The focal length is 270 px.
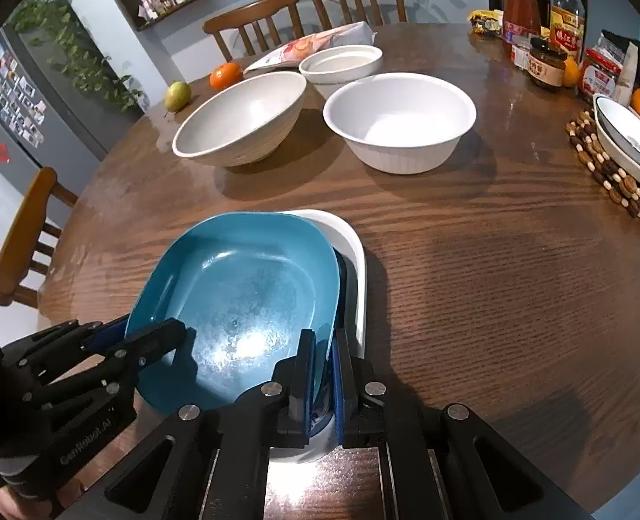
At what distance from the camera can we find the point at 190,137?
0.789 ft

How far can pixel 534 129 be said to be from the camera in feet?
0.623

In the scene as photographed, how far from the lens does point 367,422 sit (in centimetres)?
6.6

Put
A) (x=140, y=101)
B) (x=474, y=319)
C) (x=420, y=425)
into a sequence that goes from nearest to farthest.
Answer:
(x=420, y=425) < (x=474, y=319) < (x=140, y=101)

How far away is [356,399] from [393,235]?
124mm

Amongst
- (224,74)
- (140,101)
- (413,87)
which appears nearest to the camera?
(413,87)

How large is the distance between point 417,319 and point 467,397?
0.180ft

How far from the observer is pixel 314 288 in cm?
14.5

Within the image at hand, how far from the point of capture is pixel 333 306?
0.127 metres

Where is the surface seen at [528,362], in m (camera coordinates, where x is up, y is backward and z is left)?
(-0.058, -0.112, -0.120)

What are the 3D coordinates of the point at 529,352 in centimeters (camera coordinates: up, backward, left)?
(-5.3, -11.4, -12.1)

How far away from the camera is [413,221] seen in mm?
175

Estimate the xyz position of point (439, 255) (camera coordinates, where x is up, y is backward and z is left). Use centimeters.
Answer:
(0.3, -15.9, -7.6)

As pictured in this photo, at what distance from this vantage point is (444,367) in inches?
5.01

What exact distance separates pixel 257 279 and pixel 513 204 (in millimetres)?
191

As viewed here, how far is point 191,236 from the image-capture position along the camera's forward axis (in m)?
0.173

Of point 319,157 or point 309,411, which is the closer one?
point 309,411

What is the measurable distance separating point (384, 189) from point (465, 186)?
6.4 cm

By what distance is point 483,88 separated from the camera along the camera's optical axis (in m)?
0.237

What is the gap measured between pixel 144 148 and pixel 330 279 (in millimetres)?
479

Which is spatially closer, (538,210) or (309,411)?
(309,411)

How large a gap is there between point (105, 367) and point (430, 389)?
0.543 ft

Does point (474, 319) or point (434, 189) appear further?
point (434, 189)
